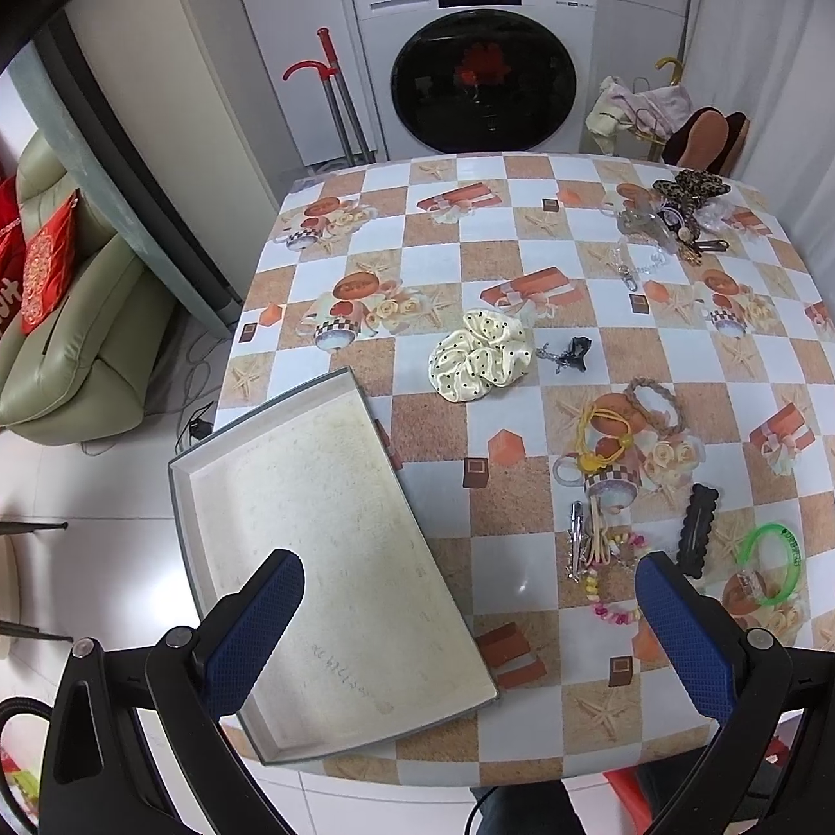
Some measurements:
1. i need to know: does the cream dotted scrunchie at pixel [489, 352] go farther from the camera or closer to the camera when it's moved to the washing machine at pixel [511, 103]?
farther
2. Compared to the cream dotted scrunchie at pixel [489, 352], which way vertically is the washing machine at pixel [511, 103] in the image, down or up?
up
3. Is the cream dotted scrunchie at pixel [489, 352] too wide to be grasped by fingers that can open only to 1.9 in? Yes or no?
yes
